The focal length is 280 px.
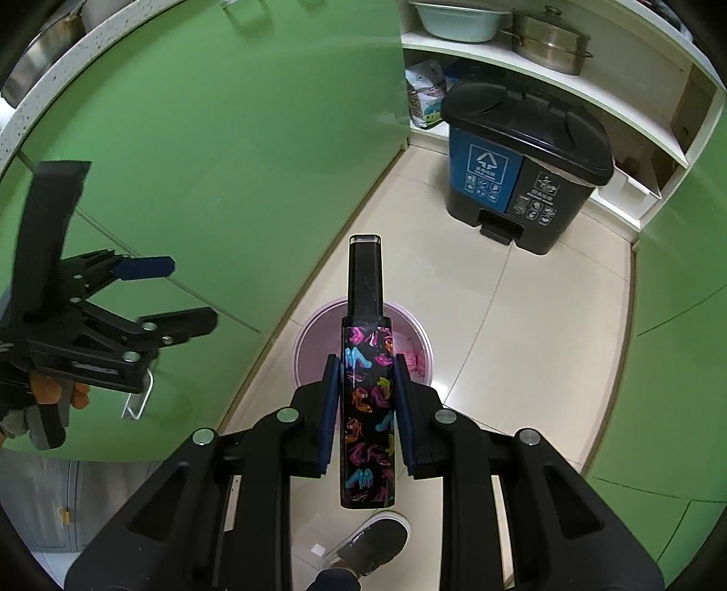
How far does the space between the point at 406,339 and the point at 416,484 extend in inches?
14.13

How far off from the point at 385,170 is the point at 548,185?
0.58 m

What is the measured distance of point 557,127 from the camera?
0.41 metres

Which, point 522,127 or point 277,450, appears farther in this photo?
point 522,127

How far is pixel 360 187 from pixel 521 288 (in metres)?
0.54

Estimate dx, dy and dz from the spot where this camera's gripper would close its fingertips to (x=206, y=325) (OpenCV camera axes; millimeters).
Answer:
(-95, -18, 19)

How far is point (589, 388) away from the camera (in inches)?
20.91

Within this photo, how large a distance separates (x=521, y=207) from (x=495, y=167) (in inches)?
5.11

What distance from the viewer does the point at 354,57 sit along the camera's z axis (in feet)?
1.47

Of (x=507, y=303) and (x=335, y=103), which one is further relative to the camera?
(x=507, y=303)

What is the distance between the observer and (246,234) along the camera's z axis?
475 millimetres

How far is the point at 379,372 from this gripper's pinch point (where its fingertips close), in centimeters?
2.1

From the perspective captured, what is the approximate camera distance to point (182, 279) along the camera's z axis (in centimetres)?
38.2

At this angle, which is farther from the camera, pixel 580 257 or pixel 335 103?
pixel 580 257

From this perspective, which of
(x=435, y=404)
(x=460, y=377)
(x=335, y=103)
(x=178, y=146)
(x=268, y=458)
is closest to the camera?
(x=268, y=458)

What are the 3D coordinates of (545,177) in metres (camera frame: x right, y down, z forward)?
(0.385, -0.248, 0.462)

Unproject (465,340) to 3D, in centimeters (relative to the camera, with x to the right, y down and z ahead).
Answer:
(25.1, 11.1, 65.2)

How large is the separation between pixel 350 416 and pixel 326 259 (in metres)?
0.73

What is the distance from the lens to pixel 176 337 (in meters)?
0.13

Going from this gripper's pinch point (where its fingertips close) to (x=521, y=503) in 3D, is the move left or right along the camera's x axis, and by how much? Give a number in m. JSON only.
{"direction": "right", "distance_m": 0.039}

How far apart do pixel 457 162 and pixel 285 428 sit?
67.6 cm

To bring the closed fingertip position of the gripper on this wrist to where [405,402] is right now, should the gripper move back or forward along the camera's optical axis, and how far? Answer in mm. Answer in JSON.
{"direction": "back", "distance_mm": 40}

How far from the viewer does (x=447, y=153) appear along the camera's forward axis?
897 mm

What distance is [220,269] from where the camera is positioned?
45.3 cm

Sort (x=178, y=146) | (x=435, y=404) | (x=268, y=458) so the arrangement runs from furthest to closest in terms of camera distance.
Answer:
(x=178, y=146), (x=435, y=404), (x=268, y=458)

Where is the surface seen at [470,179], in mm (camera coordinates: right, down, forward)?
(265, -285, 617)

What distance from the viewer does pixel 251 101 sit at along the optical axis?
1.083 ft
